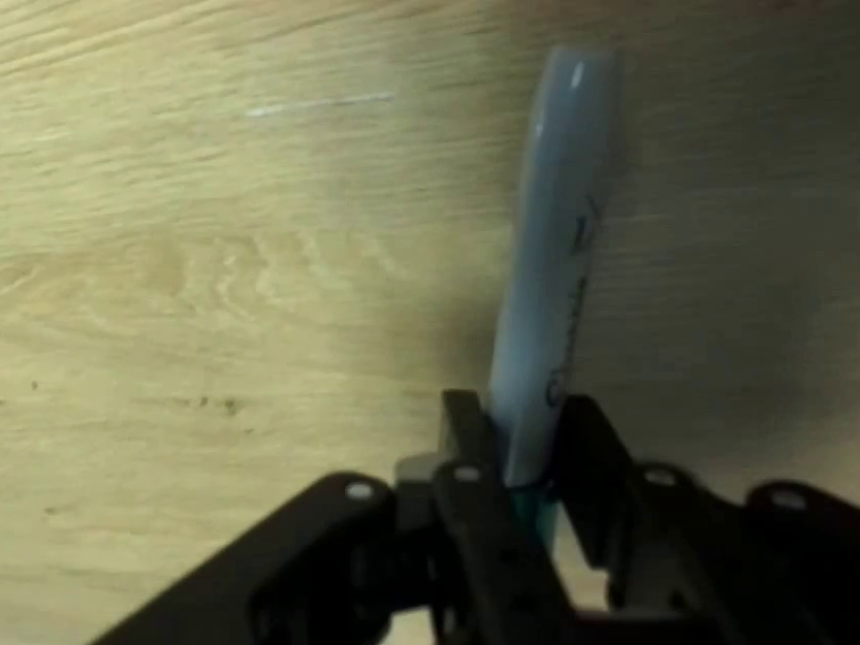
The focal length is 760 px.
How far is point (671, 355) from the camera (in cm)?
23.2
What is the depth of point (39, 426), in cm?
31.6
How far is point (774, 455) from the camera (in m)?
0.248
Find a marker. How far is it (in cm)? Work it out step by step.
Location: (552, 236)
Edge pixels: (516, 488), (591, 51)
Span in pixels = √((591 − 516)² + (488 − 51)²) = 443 px
Actual span ≈ 8.3 cm
Depth = focal length × actual span ÷ span in pixels = 760 × 8.3 ÷ 443 = 14.2 cm
